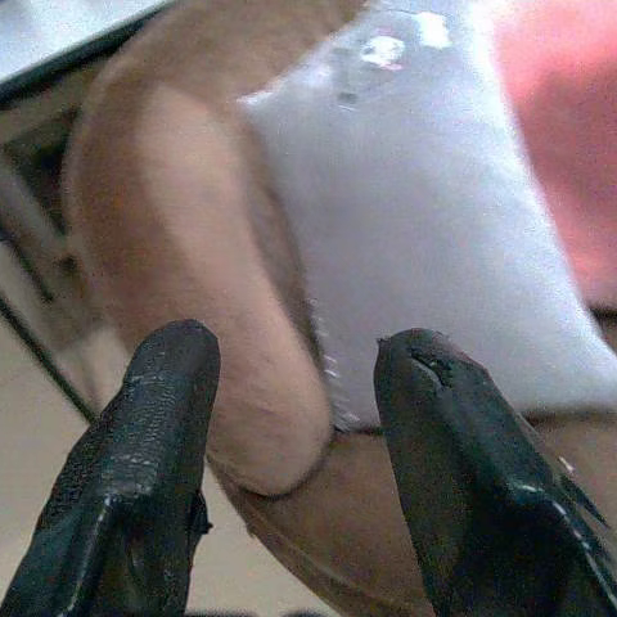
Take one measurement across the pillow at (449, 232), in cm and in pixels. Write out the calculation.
True size: about 22.1 cm
Edges: (308, 294), (540, 192)
Apparent size = sqrt((540 - 308)^2 + (294 - 192)^2) = 253 px
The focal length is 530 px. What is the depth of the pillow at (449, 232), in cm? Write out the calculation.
Depth = focal length * true size / apparent size = 530 * 22.1 / 253 = 46.3 cm
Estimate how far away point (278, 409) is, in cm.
47.5
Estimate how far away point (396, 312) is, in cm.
46.6
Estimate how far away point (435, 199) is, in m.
0.437
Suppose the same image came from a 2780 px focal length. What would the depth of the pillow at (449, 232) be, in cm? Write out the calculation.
Depth = focal length * true size / apparent size = 2780 * 22.1 / 253 = 242.8 cm
